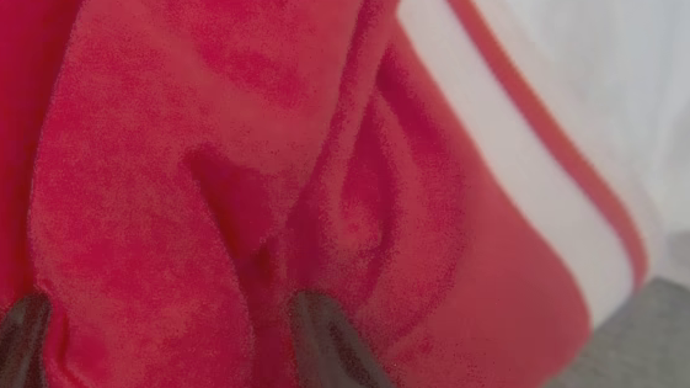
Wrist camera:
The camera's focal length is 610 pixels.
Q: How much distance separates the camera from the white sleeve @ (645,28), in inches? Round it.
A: approx. 5 in
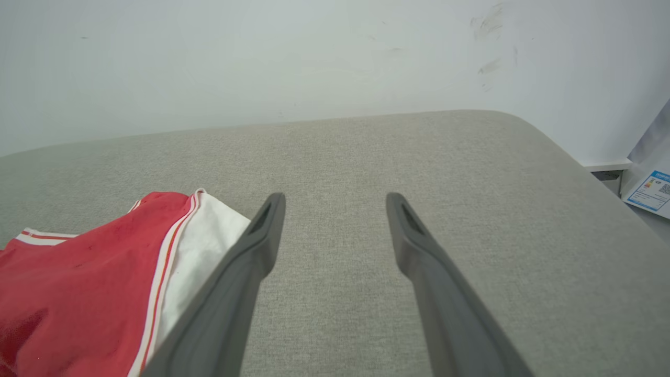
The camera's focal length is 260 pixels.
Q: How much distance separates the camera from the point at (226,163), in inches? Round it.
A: approx. 14 in
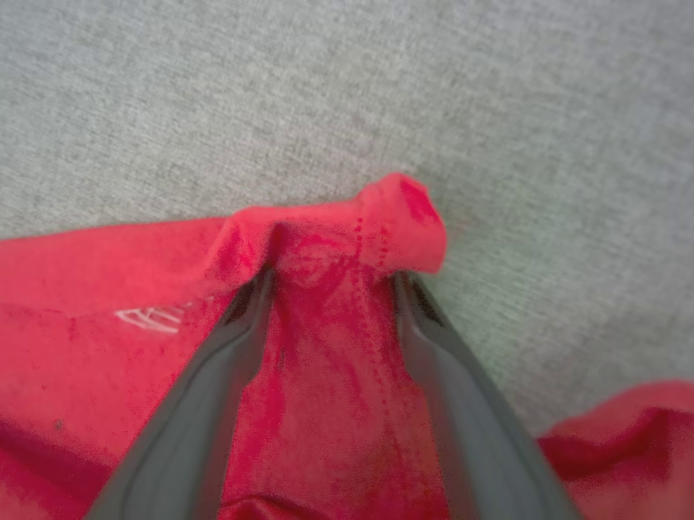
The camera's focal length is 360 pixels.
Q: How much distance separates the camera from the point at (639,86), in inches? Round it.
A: approx. 4 in
